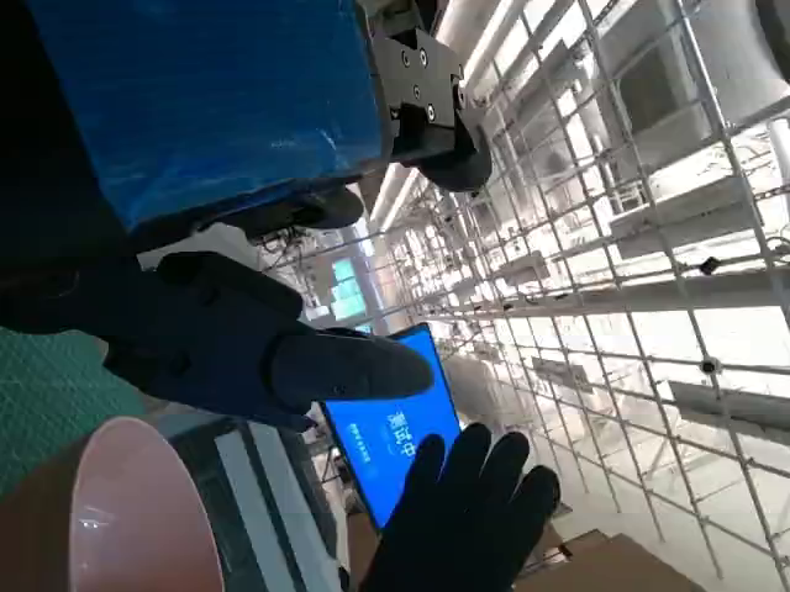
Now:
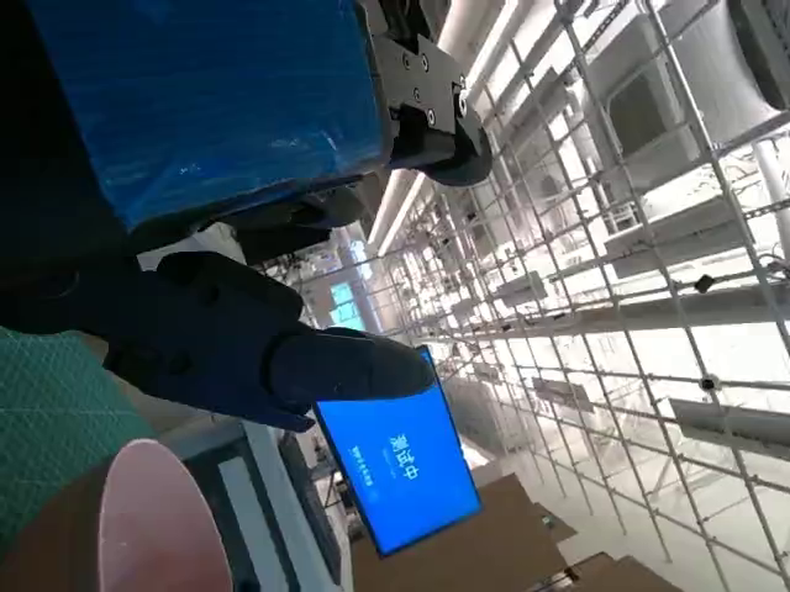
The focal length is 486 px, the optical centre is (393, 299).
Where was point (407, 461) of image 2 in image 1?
[405, 439]
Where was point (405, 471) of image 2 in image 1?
[403, 448]
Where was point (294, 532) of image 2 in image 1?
[291, 507]
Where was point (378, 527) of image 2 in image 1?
[375, 503]
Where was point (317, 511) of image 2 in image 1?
[315, 489]
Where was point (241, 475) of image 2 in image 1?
[238, 450]
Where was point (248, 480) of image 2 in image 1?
[246, 456]
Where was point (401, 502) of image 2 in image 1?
[399, 479]
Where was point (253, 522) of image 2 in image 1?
[250, 497]
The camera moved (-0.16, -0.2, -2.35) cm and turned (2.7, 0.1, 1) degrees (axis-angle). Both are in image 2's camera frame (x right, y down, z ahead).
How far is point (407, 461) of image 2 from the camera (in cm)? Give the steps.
In image 1: (405, 439)
Lens distortion: small
Corrected for the turn = (405, 439) rotated by (-2.7, -0.1, -1) degrees = (407, 464)
Disparity in y = 464 - 461 = 3 px, too small to triangulate
Depth ~ 132.0 cm
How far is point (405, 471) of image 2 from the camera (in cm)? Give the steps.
In image 1: (403, 448)
Lens distortion: small
Corrected for the turn = (403, 448) rotated by (-2.7, -0.1, -1) degrees = (405, 473)
Disparity in y = 473 - 471 = 2 px, too small to triangulate
Depth ~ 132.0 cm
